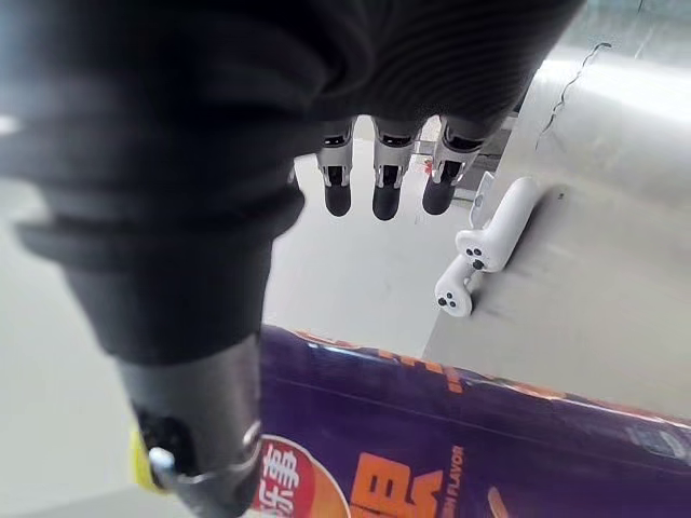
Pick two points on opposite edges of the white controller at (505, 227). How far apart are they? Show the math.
True span ≈ 12.5 cm
Opposite edges: (468, 262), (538, 198)
Span in pixels = √((538 − 468)² + (262 − 198)²) = 95 px
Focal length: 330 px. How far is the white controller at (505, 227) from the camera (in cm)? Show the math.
Distance from the camera = focal length × true span ÷ span in pixels = 330 × 12.5 ÷ 95 = 43.4 cm
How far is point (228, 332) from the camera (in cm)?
6.6
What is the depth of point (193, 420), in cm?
7.1
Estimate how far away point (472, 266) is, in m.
0.518
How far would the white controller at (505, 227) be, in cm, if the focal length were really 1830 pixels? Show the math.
Distance from the camera = focal length × true span ÷ span in pixels = 1830 × 12.5 ÷ 95 = 240.8 cm
